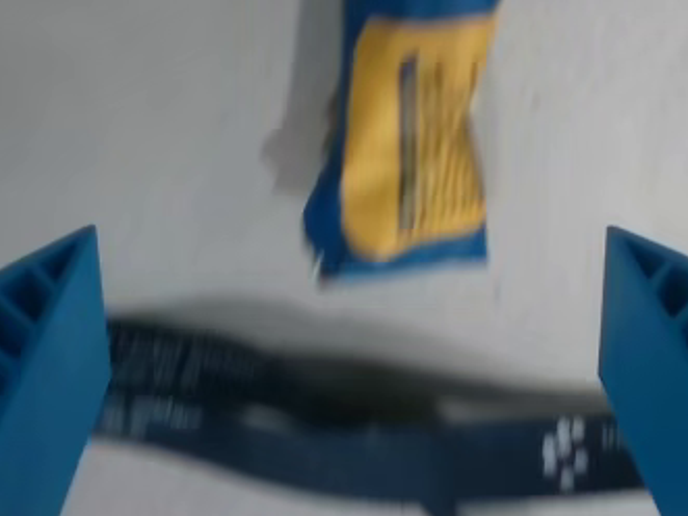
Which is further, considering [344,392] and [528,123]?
[344,392]

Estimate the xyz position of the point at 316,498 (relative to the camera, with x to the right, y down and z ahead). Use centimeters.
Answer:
(-0.6, 5.6, 29.5)

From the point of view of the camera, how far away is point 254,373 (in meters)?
0.294

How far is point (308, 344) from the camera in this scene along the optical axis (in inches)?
11.82

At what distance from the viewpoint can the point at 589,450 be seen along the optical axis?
298mm

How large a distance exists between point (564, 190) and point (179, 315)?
0.094 m

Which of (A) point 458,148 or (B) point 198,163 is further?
(B) point 198,163

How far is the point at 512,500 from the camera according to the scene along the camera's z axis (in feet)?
0.972

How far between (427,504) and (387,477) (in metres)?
0.012

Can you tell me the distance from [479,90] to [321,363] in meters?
0.076

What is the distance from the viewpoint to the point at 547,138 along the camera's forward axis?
0.922 ft

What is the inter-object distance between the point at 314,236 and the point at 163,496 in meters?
0.092

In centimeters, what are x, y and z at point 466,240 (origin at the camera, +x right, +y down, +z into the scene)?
(2.6, -0.4, 26.6)

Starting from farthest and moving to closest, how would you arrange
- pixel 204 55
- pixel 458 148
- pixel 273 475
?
pixel 273 475 > pixel 204 55 > pixel 458 148

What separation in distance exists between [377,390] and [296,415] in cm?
2.5

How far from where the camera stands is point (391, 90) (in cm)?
24.1

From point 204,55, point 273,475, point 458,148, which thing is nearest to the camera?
point 458,148

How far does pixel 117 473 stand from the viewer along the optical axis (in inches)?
12.31

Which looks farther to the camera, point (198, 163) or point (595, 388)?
point (595, 388)

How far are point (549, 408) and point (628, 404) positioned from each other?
160 millimetres

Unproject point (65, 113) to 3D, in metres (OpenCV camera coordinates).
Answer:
(-0.061, -0.032, 0.276)

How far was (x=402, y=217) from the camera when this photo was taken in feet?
0.831

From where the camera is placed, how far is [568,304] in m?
0.298
